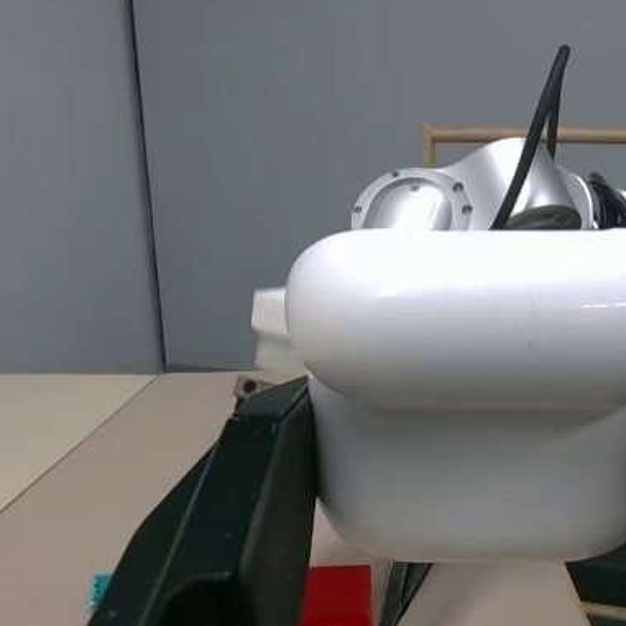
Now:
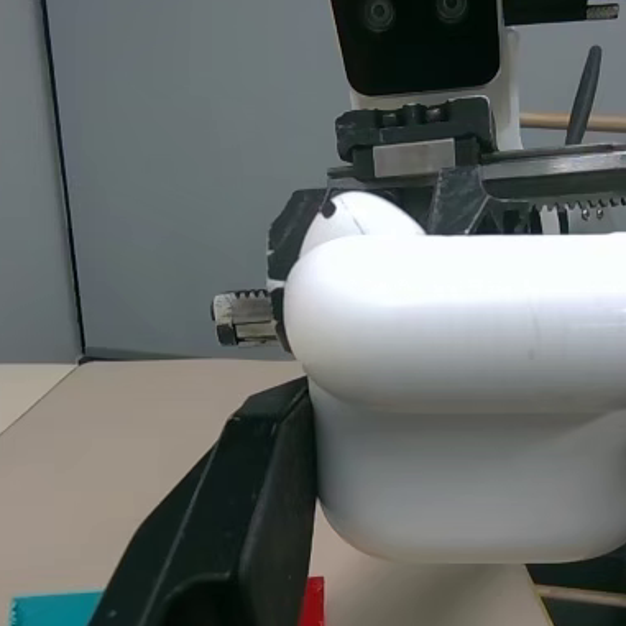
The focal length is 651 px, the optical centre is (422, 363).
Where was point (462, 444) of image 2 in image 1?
moved
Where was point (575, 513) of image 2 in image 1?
moved
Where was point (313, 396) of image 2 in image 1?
on the gripper
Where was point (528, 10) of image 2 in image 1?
moved
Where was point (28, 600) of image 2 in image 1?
hidden
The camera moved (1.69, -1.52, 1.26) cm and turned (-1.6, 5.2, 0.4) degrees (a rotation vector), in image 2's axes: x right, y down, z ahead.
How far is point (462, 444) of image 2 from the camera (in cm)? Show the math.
In image 1: it moved, so can't triangulate
Depth by eye: about 8.8 cm
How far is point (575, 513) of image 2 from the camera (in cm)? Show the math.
In image 1: it moved, so can't triangulate
Depth by eye: about 9.0 cm
